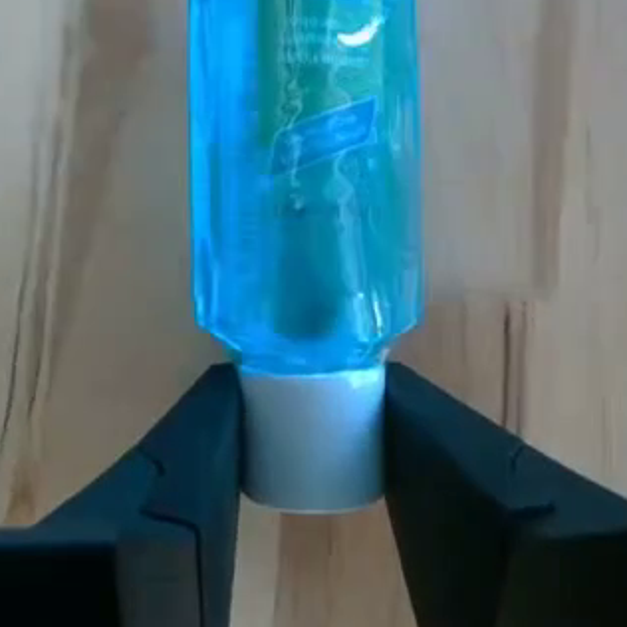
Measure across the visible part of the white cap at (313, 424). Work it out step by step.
Physical size ~ 1.9 cm
Opposite edges: (312, 375), (315, 512)
Size in the image = sqrt((315 - 312)**2 + (512 - 375)**2) = 137 px
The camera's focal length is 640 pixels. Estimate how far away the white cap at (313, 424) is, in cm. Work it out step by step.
Depth = focal length * physical size / size in the image = 640 * 1.9 / 137 = 8.9 cm
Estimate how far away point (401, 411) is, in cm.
8.6
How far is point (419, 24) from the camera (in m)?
0.099
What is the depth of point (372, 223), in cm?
8.7
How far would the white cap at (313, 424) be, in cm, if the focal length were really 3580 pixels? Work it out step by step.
Depth = focal length * physical size / size in the image = 3580 * 1.9 / 137 = 49.6 cm
